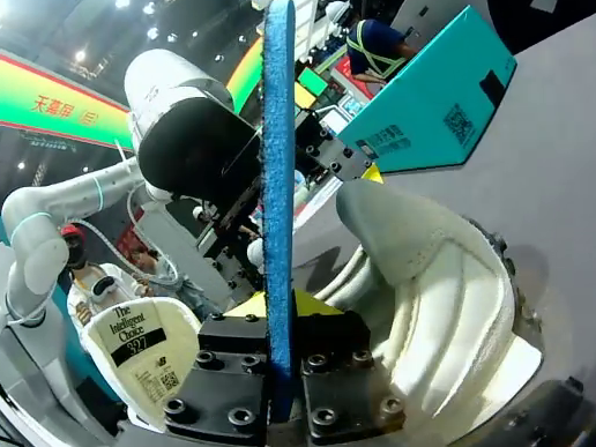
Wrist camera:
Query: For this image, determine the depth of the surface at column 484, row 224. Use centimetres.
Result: I'd estimate 16.7 cm.
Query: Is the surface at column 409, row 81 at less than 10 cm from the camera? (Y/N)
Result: N.
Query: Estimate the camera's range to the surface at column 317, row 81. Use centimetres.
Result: It's 629.6 cm away.
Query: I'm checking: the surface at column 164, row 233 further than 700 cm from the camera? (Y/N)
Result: N.
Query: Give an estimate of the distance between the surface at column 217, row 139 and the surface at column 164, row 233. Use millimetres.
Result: Approximately 5176 mm.
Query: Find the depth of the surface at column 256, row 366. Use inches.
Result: 2.7 in from the camera.
